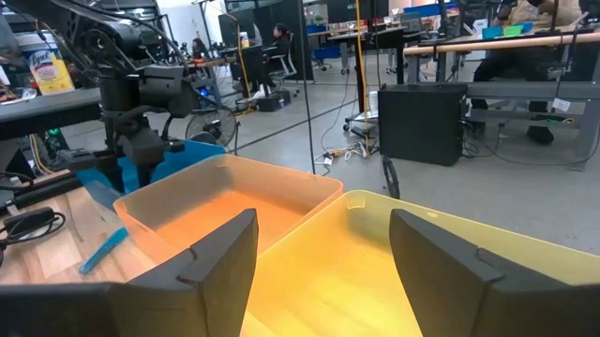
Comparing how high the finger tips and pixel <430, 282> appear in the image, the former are higher.
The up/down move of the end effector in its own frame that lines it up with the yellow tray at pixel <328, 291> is 16.0 cm down.
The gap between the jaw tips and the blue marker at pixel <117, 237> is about 42.9 cm.
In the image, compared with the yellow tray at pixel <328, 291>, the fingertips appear higher.
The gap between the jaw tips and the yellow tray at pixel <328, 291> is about 21.4 cm.
